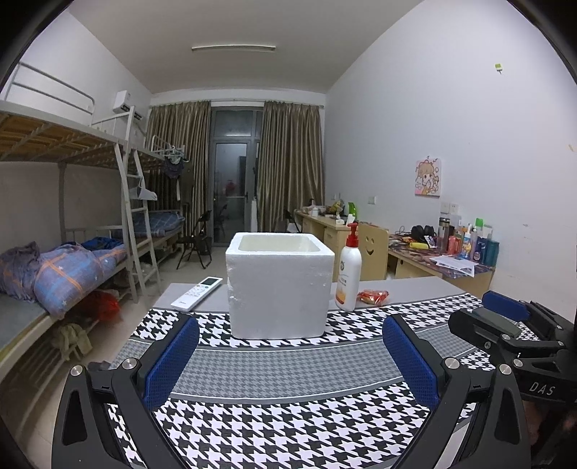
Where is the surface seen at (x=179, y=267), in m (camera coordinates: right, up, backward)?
(-1.518, -0.225, -2.771)

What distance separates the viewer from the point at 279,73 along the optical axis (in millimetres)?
2815

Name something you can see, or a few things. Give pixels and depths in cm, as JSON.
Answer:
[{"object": "houndstooth tabletop", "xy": [281, 426], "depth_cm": 20.0}, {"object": "white foam box", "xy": [280, 285], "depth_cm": 34.8}]

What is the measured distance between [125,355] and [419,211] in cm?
196.5

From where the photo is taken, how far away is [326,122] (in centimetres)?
358.5

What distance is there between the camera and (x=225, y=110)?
3.43 meters

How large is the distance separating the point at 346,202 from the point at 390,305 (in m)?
2.70

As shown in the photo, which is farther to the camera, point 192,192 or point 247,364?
point 192,192

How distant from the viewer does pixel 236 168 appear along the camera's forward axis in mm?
3763

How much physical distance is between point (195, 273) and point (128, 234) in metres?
1.14

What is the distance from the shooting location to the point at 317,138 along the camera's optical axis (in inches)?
145.68

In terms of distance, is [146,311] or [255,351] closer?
[255,351]

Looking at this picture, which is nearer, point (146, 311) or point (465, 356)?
point (465, 356)

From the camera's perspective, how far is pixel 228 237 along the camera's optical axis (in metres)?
4.03

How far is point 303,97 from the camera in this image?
3.48m

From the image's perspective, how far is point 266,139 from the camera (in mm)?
3549

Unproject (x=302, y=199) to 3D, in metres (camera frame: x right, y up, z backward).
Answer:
(0.228, 0.933, -3.914)

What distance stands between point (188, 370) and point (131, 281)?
1909 mm
